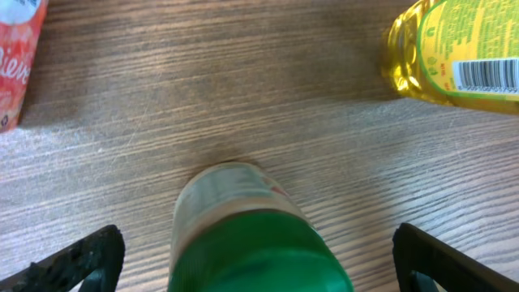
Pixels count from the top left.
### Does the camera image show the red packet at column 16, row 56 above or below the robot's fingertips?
above

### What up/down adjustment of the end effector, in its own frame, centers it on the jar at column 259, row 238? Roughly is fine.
up by 0.01 m

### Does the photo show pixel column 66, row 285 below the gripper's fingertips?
yes

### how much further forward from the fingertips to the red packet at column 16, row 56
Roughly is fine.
0.04 m

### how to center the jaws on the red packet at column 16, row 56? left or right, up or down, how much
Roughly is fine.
left by 0.09 m / up by 0.06 m

